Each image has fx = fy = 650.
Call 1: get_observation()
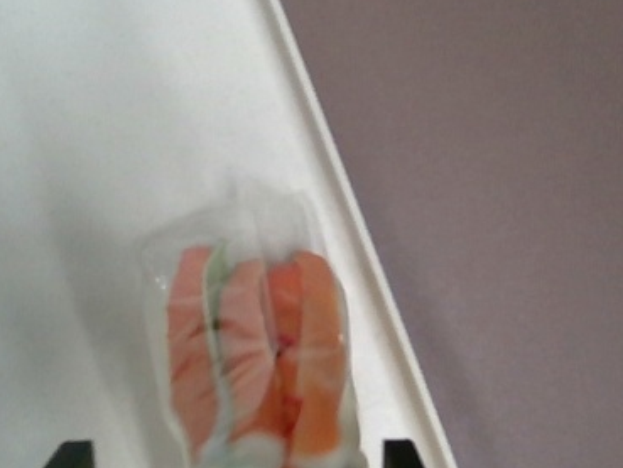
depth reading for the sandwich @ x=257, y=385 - 0.189 m
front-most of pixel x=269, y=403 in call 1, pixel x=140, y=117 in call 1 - Pixel x=269, y=403 in call 1
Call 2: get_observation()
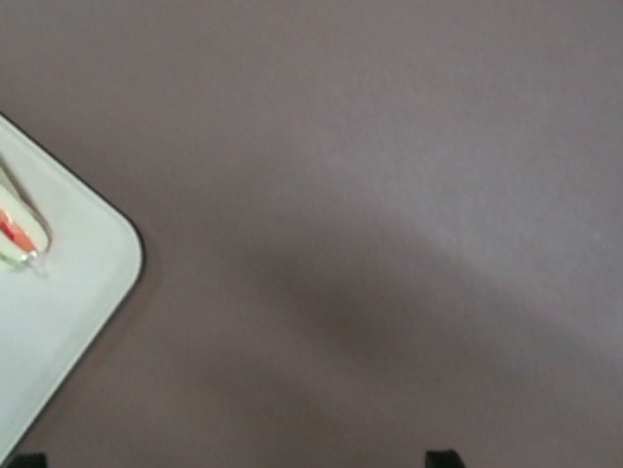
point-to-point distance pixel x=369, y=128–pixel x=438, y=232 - 0.080 m
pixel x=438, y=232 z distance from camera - 0.419 m
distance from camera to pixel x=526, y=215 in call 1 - 0.251 m
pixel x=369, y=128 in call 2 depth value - 0.423 m
